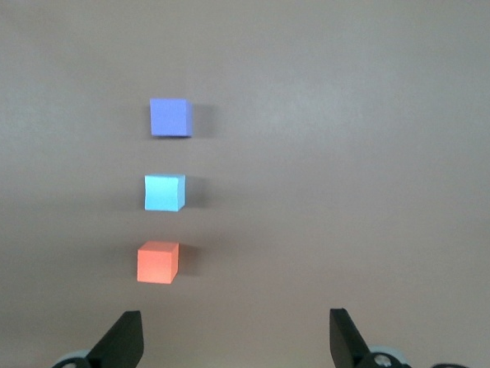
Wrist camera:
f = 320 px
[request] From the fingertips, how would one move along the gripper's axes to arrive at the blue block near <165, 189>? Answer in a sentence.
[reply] In the tool frame, the blue block near <165, 189> is offset from the fingertips by 14.5 cm left, 3.2 cm up and 39.7 cm forward.
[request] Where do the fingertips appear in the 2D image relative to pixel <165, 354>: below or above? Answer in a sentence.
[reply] In the 2D image, the fingertips are above pixel <165, 354>.
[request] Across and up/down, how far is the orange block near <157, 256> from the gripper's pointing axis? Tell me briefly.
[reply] Move the gripper 16.5 cm left and 9.0 cm down.
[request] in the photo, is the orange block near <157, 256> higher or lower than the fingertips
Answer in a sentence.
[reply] In the photo, the orange block near <157, 256> appears higher than the fingertips.
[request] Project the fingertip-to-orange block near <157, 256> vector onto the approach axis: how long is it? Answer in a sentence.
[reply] To be level with the orange block near <157, 256>, the gripper must still advance 40.4 cm.
